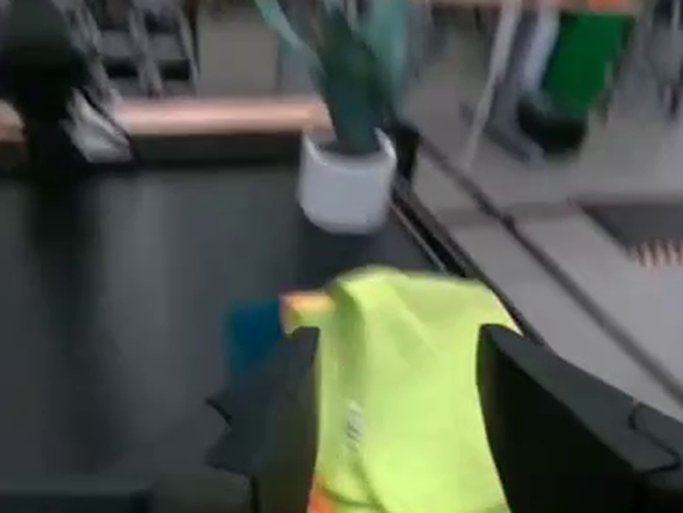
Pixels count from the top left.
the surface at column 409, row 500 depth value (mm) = 287
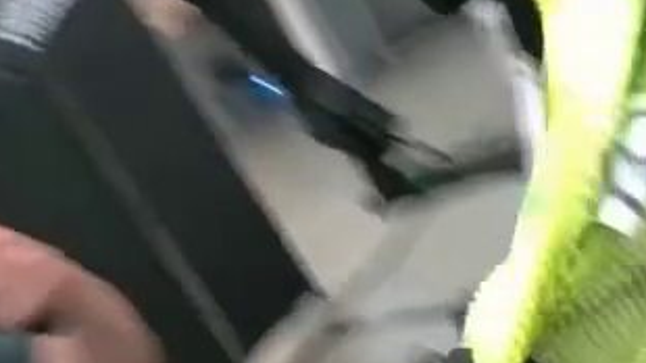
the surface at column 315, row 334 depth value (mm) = 2640
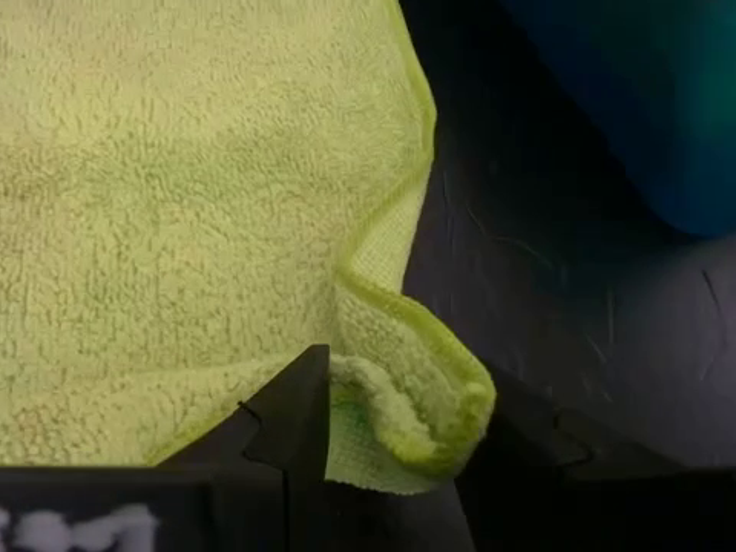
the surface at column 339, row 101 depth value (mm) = 179
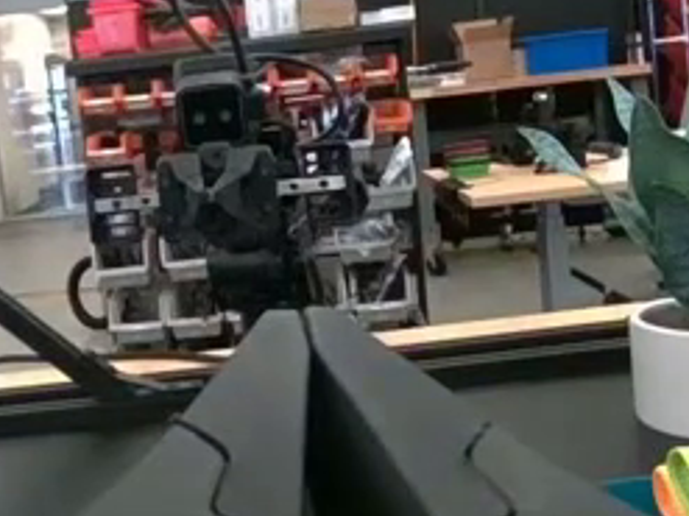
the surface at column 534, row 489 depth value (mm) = 67
